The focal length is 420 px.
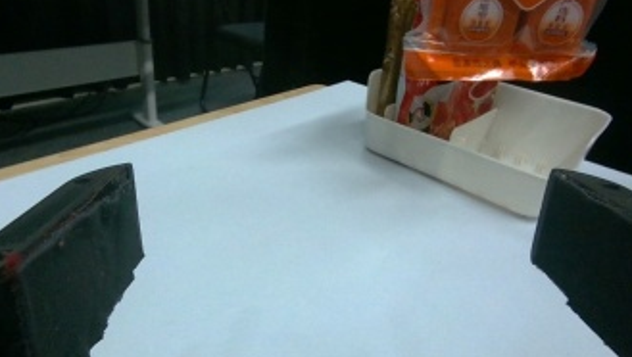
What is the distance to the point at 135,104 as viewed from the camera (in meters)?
2.08

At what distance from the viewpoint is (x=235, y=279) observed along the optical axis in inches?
11.95

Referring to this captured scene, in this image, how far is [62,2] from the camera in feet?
5.45

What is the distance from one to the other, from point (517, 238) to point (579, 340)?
0.368ft

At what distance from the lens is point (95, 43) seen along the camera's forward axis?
1846mm

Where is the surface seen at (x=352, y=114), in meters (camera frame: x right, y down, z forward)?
(0.053, -0.096, 0.622)

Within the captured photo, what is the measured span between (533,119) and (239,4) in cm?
233.5

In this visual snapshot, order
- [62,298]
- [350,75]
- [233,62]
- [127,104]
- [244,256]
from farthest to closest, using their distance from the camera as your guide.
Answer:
1. [233,62]
2. [127,104]
3. [350,75]
4. [244,256]
5. [62,298]

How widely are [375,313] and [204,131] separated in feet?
1.05

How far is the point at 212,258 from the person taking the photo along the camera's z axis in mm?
319

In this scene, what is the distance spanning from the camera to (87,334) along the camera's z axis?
67 millimetres

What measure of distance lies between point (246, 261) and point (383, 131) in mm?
237

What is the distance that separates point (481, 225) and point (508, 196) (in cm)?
4.6

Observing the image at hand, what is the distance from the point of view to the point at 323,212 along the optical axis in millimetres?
392

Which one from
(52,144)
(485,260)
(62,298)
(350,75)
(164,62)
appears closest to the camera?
(62,298)

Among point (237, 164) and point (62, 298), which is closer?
point (62, 298)

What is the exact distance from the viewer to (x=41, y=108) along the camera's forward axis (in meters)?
1.92

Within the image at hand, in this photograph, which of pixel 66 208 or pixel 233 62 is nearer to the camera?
pixel 66 208

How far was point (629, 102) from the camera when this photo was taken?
0.74m

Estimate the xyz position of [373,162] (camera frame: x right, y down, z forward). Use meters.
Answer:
(0.067, -0.019, 0.494)

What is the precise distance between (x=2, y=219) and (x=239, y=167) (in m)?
0.21

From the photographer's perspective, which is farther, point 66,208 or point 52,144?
point 52,144

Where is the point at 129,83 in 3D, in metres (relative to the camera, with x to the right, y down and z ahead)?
(-1.007, -0.514, 2.196)
